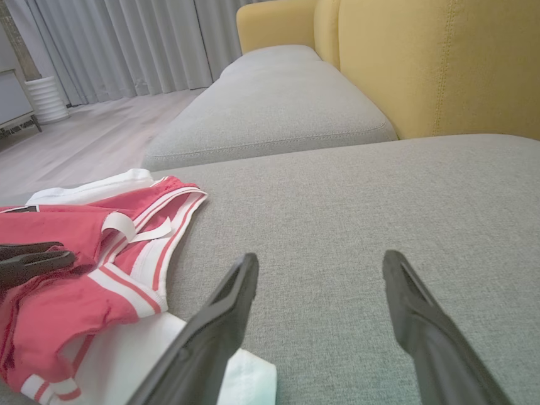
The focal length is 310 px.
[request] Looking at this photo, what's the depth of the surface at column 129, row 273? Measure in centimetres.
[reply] 22 cm
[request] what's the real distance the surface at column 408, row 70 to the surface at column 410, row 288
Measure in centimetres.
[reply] 65 cm
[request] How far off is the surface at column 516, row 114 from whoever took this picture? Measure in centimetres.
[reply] 52 cm
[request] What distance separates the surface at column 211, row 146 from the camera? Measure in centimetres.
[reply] 68 cm
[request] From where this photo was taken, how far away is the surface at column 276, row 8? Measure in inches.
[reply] 103 in
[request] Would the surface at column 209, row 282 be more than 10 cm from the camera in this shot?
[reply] Yes
